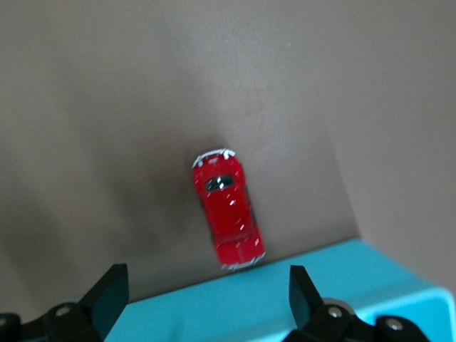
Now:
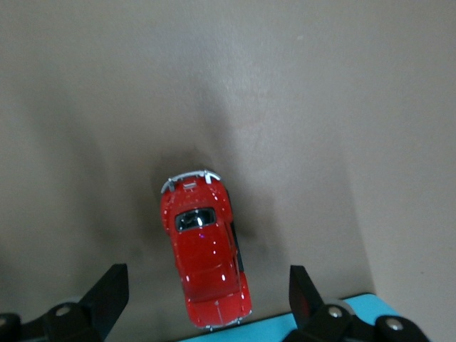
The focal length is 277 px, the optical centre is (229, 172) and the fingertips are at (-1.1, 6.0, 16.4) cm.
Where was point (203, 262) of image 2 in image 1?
[226, 212]
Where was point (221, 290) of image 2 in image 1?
[240, 235]
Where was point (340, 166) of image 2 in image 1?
[326, 141]
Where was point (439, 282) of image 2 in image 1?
[412, 226]
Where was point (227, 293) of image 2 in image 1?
[244, 235]
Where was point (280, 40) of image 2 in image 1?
[273, 47]
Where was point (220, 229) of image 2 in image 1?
[237, 190]
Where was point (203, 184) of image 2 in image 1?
[223, 159]
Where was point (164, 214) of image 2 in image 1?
[196, 182]
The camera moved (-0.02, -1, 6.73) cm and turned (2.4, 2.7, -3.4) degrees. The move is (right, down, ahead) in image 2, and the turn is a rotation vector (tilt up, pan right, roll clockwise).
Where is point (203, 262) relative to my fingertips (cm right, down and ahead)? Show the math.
Match in image 1: (226, 212)
Lens distortion: small
Without the rotation = (226, 212) rotated by (-2.4, -2.7, 3.4) degrees = (210, 223)
Shift in y = 223 − 262 = -39 px
Pixels from centre = 223 − 172 = 51 px
Depth = (focal length × move down − pixels from centre × move ahead) / shift = (277 × (-1) − 51 × 6.73) / (-39) = (-277 − 343.23) / (-39) = -620.23 / (-39) = 15.9 cm
Right of the camera = (x − centre x) × depth / focal length = (203 − 229) × 15.9 / 277 = -1.5 cm
Down from the camera = (y − centre y) × depth / focal length = (262 − 172) × 15.9 / 277 = 5.2 cm
Offset = (right, down, depth) − fingertips = (-1.5, 5.2, 15.9) − (-1.1, 6.0, 16.4) = (-0.4, -0.8, -0.5) cm
Between the fingers? yes
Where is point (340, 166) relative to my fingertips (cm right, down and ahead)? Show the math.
Match in image 1: (326, 141)
Lens distortion: small
Without the rotation = (326, 141) rotated by (-2.4, -2.7, 3.4) degrees = (313, 158)
Shift in x = 313 − 340 = -27 px
Pixels from centre = 313 − 229 = 84 px
Depth = (focal length × move right − pixels from centre × move ahead) / shift = (277 × (-0.02) − 84 × 6.73) / (-27) = (-5.54 − 565.32) / (-27) = -570.86 / (-27) = 21.1 cm
Right of the camera = (x − centre x) × depth / focal length = (340 − 229) × 21.1 / 277 = 8.5 cm
Down from the camera = (y − centre y) × depth / focal length = (166 − 172) × 21.1 / 277 = -0.5 cm
Offset = (right, down, depth) − fingertips = (8.5, -0.5, 21.1) − (-1.1, 6.0, 16.4) = (9.6, -6.5, 4.7) cm
Between the fingers? no
